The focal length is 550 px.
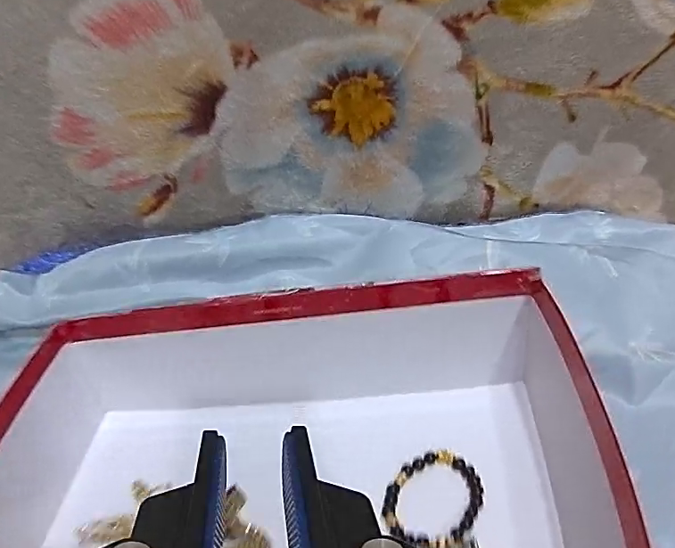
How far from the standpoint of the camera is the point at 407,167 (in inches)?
18.12

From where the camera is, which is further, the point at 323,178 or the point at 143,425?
the point at 323,178

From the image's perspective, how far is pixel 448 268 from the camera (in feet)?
1.36

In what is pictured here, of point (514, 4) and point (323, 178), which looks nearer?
point (514, 4)

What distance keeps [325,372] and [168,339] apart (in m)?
0.11

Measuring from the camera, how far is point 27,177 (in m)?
0.46

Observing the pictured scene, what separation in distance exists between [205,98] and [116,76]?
7.4 centimetres

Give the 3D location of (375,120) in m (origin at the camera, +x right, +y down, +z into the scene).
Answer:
(0.032, -0.121, 0.428)

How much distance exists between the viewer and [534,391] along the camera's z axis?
1.091 feet

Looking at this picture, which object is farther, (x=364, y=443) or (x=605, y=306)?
(x=605, y=306)

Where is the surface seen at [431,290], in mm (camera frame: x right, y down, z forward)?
(57, 9, 332)

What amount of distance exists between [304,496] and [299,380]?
0.28 metres

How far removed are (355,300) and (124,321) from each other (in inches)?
6.13

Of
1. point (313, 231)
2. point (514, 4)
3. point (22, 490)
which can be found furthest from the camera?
point (313, 231)

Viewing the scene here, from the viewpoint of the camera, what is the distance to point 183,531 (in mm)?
80

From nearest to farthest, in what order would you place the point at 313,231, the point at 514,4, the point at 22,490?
the point at 22,490 → the point at 514,4 → the point at 313,231

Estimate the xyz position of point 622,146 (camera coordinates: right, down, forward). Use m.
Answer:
(0.249, -0.112, 0.426)

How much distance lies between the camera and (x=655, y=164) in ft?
1.40

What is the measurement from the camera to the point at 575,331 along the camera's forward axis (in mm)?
361

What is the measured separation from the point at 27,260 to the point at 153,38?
28.7 centimetres

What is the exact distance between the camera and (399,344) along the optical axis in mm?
351

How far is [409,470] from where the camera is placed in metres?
0.31

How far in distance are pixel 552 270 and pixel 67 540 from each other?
1.274 feet
